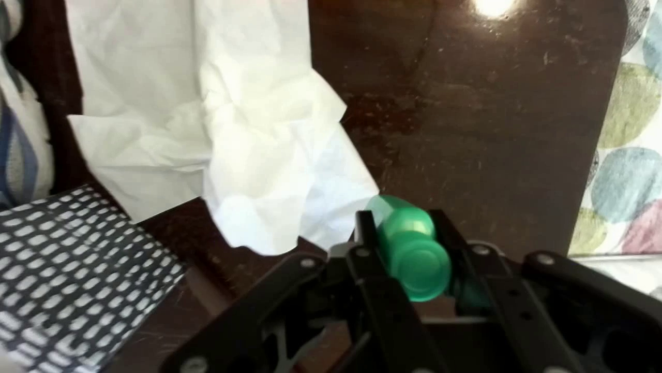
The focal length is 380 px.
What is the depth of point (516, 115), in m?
0.296
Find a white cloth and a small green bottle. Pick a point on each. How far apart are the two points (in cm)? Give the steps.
White cloth: at (208, 120), depth ≈ 26.4 cm
Small green bottle: at (415, 257), depth ≈ 12.9 cm
Offset across the image ≈ 13.5 cm
Depth offset = 26.4 − 12.9 = 13.5 cm
Total distance = √(offset across the image² + depth offset²) = √(13.5² + 13.5²) = 19.1 cm
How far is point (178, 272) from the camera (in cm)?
31.4
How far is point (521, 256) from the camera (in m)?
0.323
